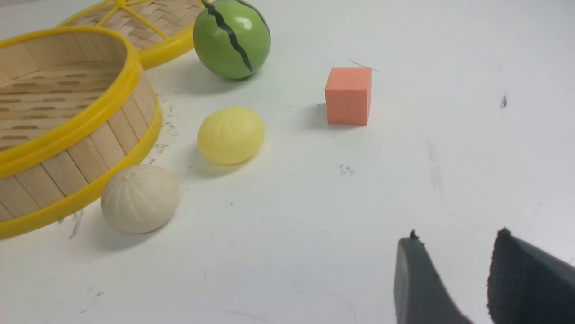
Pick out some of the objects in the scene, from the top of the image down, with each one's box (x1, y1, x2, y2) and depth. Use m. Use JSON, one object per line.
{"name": "woven bamboo steamer lid", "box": [60, 0, 203, 69], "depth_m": 0.477}
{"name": "green toy watermelon", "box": [193, 0, 271, 79], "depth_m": 0.367}
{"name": "bamboo steamer basket", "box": [0, 27, 162, 238], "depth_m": 0.370}
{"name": "orange cube block", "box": [325, 68, 372, 126], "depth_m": 0.315}
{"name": "yellow toy lemon", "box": [197, 107, 265, 165], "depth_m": 0.304}

